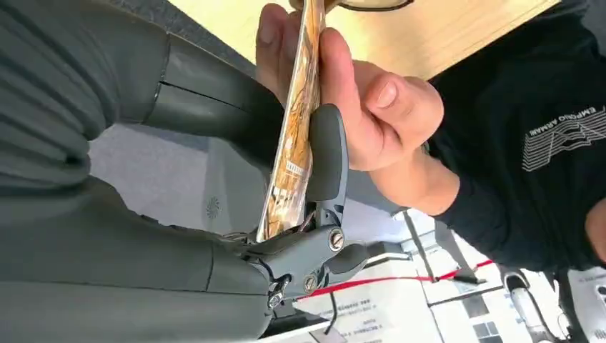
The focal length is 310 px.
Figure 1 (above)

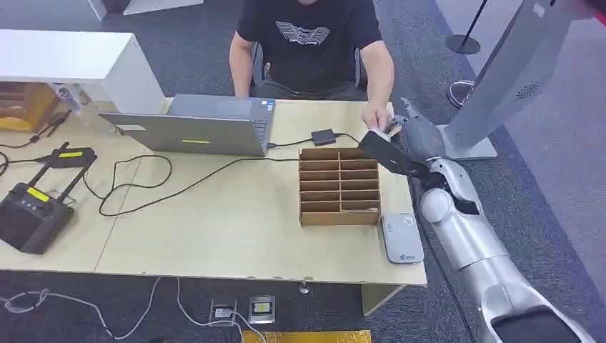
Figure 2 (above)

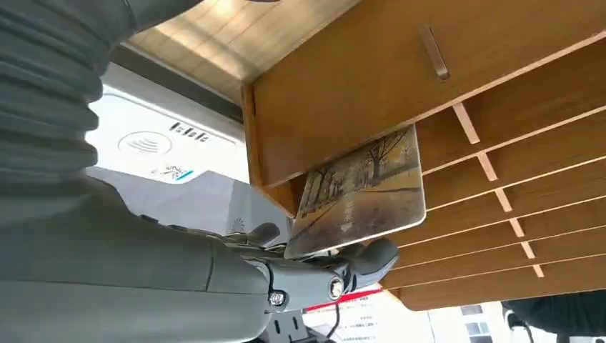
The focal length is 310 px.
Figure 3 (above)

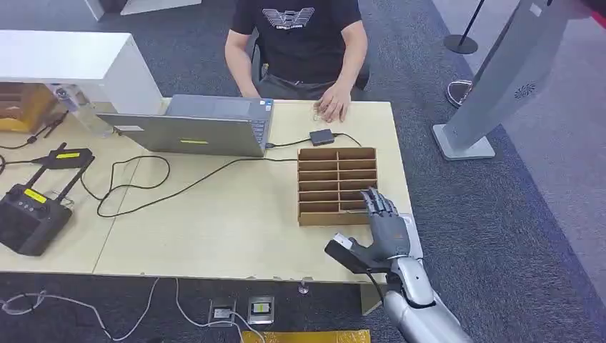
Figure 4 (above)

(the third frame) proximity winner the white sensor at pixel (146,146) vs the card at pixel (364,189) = The card.
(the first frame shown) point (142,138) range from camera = 1.64 m.
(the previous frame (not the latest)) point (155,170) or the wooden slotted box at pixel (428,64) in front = The wooden slotted box at pixel (428,64).
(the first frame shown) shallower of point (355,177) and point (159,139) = Point (159,139).
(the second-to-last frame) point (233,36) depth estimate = 0.16 m.
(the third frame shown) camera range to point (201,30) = 0.15 m.
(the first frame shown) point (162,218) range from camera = 2.60 m.
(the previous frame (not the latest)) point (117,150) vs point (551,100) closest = Point (551,100).
